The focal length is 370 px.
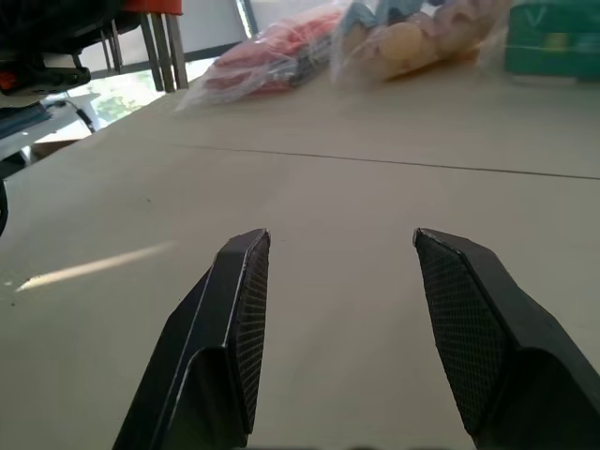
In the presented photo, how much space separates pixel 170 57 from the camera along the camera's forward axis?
0.18 meters

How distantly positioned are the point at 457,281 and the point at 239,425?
0.166ft

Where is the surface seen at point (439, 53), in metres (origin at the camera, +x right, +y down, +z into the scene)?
(0.177, -0.208, 0.449)

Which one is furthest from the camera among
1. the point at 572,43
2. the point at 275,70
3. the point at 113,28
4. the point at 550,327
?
the point at 275,70

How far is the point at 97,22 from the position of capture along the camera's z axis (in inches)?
6.56

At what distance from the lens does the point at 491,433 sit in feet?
0.22

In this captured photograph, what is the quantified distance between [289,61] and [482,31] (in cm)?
28.8

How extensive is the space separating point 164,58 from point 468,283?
17.5 cm

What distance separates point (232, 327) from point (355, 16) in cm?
49.8

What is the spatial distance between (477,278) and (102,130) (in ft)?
2.66

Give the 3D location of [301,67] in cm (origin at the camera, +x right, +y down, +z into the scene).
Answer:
(1.2, -26.4, 62.1)

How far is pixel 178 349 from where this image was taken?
0.197ft

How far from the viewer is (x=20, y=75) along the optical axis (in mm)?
184

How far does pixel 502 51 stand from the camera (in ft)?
1.29

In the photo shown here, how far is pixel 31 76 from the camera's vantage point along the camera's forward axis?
7.26 inches

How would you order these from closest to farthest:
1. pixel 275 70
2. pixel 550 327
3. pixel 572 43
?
pixel 550 327 < pixel 572 43 < pixel 275 70

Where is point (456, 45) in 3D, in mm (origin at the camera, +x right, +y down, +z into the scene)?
(193, -213, 438)

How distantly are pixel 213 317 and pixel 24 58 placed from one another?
195 mm

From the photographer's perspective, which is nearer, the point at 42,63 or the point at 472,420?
the point at 472,420

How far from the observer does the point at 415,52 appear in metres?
0.45

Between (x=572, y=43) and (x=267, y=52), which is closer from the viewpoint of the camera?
(x=572, y=43)

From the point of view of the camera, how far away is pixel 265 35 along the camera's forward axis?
0.65m

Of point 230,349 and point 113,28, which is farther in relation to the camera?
point 113,28
